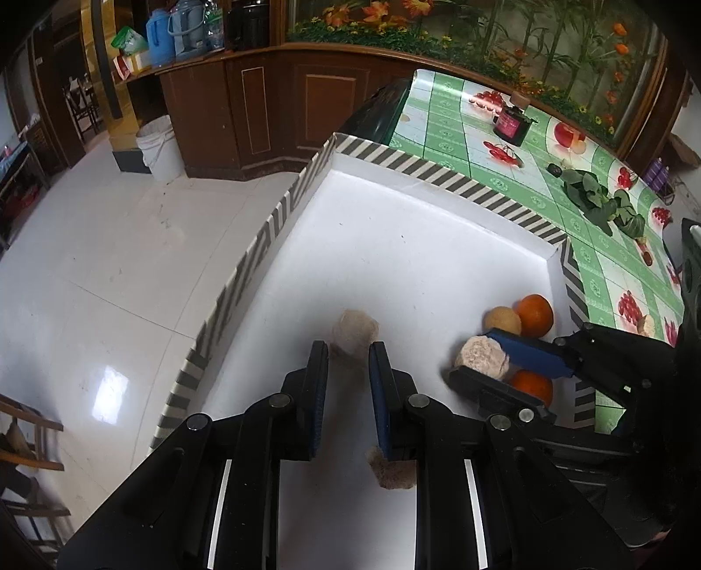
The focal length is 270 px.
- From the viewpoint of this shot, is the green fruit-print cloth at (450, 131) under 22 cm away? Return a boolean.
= false
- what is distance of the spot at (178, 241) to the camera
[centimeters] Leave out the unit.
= 112.1
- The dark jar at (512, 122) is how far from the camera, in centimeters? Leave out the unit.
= 32.4
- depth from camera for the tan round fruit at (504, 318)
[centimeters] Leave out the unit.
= 14.6
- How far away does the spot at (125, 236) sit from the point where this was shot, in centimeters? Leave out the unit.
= 110.9
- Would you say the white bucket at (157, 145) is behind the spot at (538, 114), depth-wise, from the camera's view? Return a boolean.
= true
